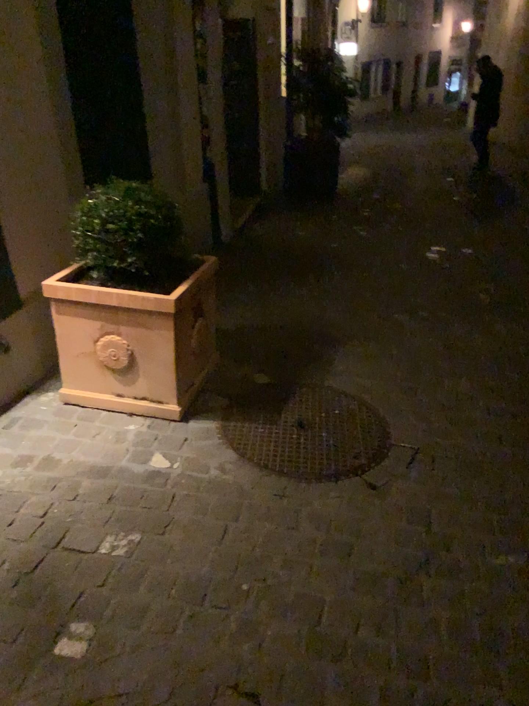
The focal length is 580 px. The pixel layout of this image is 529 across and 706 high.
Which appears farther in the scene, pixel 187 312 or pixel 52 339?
pixel 52 339

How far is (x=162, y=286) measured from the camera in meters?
2.27

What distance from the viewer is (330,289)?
13.0ft

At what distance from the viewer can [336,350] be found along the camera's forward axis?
10.1 ft

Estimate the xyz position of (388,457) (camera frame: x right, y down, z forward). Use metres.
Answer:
(0.49, 0.44, 2.26)

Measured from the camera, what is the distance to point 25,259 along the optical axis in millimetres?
2580

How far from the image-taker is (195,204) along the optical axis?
14.2ft

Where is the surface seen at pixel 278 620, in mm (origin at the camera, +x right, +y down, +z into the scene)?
(40, 740, 1565)

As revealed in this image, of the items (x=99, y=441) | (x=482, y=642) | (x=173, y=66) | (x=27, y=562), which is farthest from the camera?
(x=173, y=66)

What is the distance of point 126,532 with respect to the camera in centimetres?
185

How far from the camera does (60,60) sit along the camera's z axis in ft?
8.85

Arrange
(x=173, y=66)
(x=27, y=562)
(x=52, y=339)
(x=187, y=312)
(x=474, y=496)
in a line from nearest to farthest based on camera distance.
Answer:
1. (x=27, y=562)
2. (x=474, y=496)
3. (x=187, y=312)
4. (x=52, y=339)
5. (x=173, y=66)

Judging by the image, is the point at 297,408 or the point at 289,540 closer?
the point at 289,540

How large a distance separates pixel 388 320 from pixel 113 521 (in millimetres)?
2128

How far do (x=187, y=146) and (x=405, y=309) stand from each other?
194 centimetres

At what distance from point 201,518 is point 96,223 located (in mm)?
1181

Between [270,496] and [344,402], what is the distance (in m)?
0.72

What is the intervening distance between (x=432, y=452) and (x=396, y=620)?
2.78 feet

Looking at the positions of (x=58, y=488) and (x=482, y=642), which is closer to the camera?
(x=482, y=642)

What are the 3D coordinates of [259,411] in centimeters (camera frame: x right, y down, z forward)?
(-2, 29, 256)

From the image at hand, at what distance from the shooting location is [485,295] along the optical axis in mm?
3873

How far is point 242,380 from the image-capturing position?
9.12 feet

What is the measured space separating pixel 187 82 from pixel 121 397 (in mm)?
2565
